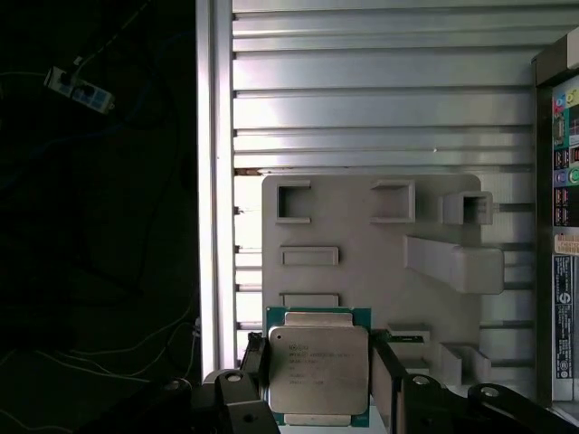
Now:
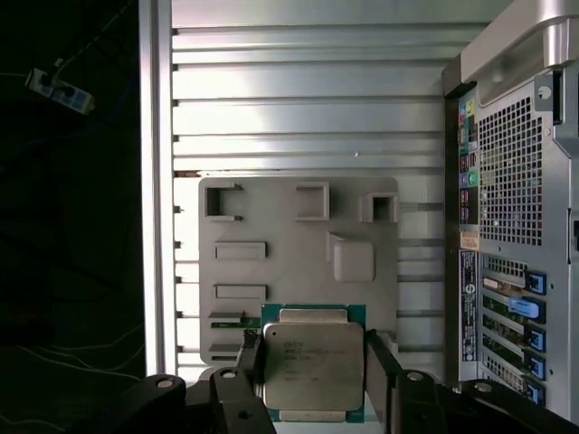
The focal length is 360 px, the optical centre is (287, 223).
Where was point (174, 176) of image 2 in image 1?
[234, 174]
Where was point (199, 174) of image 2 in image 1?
[260, 171]
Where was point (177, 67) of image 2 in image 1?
[237, 55]
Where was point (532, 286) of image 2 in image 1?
out of view
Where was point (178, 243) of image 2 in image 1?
[237, 248]
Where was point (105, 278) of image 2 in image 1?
[124, 281]
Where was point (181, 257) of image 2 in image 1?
[241, 262]
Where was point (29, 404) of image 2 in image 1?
[47, 410]
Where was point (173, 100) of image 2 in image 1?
[233, 91]
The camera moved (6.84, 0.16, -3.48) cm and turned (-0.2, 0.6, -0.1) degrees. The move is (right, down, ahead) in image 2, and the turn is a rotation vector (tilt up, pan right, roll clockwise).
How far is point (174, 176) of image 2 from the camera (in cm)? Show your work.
Match in image 1: (234, 174)
Lens distortion: small
Without the rotation = (234, 174) rotated by (0.2, -0.6, 0.1) degrees = (230, 173)
Shift in x = 230 - 174 = 56 px
Pixels from centre = 230 - 287 = -57 px
Depth = (focal length · move right - pixels from centre · move ahead) / shift = (360 · 6.84 - (-57) · (-3.48)) / 56 = (2462.4 - 198.36) / 56 = 2264.04 / 56 = 40.4 cm
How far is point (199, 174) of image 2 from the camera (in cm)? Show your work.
Match in image 1: (260, 171)
Lens distortion: small
Without the rotation = (260, 171) rotated by (0.2, -0.6, 0.1) degrees = (256, 170)
Shift in x = 256 - 199 = 57 px
Pixels from centre = 256 - 287 = -31 px
Depth = (focal length · move right - pixels from centre · move ahead) / shift = (360 · 6.84 - (-31) · (-3.48)) / 57 = (2462.4 - 107.88) / 57 = 2354.52 / 57 = 41.3 cm
